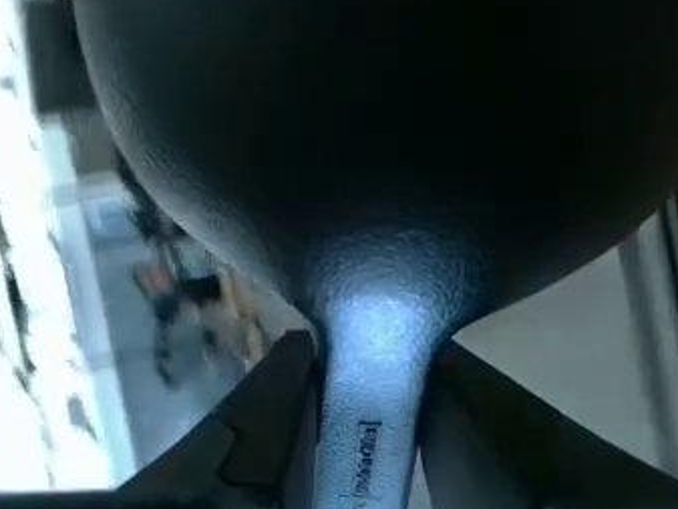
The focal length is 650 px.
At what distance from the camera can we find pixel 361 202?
74mm

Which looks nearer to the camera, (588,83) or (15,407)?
(588,83)

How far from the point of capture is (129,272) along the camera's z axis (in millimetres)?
3136

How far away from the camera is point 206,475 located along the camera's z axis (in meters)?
0.06

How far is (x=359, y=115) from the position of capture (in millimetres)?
70

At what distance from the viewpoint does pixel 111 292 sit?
310.7 cm

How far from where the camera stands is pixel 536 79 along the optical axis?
6.9 cm

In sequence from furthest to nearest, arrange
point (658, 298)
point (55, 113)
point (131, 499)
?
point (55, 113) → point (658, 298) → point (131, 499)

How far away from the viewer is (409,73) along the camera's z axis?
0.224 ft

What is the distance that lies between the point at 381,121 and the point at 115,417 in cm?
329.0

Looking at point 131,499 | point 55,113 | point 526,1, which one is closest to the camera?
point 131,499

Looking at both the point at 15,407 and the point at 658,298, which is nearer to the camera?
the point at 658,298

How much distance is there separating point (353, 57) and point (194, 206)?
26mm

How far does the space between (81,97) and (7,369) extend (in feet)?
4.20

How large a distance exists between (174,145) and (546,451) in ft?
0.17

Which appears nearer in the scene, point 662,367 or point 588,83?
point 588,83

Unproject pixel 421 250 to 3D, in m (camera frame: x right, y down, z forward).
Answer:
(0.009, 0.000, 0.076)

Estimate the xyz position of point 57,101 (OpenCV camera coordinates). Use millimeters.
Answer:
(-1268, -687, 2847)

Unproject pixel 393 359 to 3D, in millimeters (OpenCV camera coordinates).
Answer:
(7, 13, 83)

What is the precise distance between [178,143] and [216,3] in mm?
16

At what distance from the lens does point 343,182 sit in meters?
0.07

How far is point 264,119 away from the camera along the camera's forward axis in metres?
0.07

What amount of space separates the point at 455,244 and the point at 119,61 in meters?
0.04
